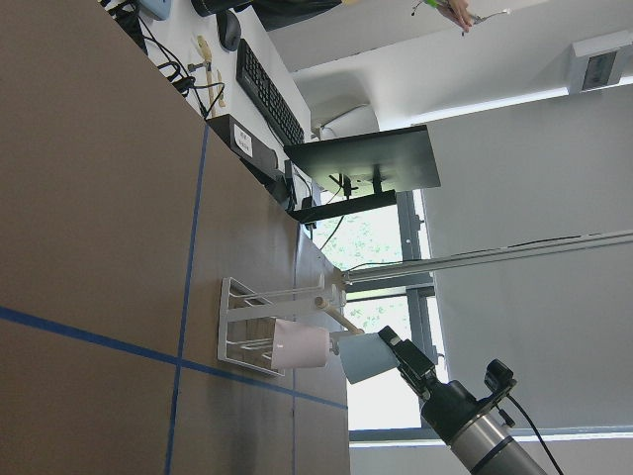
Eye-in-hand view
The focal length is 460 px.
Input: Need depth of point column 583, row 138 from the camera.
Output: 256.9 cm.
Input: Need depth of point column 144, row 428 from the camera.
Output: 53.1 cm.
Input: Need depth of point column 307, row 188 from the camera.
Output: 158.5 cm.
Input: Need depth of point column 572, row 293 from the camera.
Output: 232.2 cm.
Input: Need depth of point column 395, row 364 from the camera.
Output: 70.6 cm.
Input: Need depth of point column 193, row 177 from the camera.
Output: 71.6 cm.
